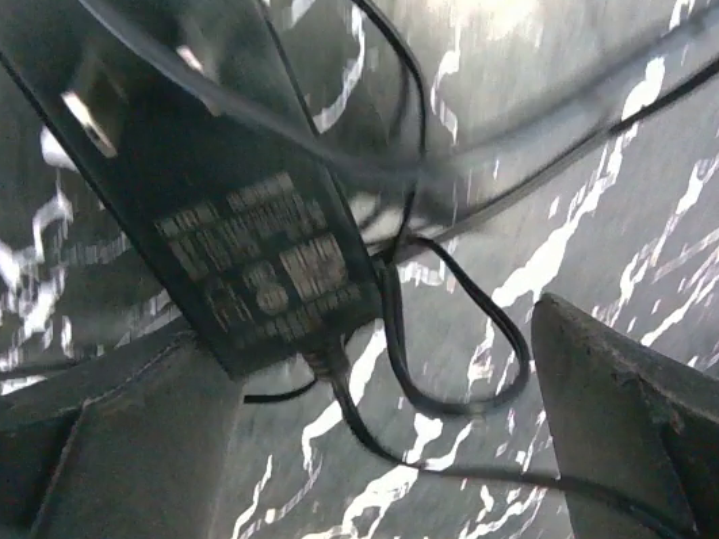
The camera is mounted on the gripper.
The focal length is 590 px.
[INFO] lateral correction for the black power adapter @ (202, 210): 3 cm to the left
